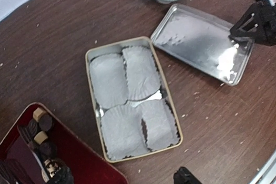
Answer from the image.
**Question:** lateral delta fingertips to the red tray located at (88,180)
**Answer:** About 0.058 m to the left, I think.

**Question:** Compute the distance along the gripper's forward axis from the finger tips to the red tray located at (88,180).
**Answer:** Close to 0.112 m.

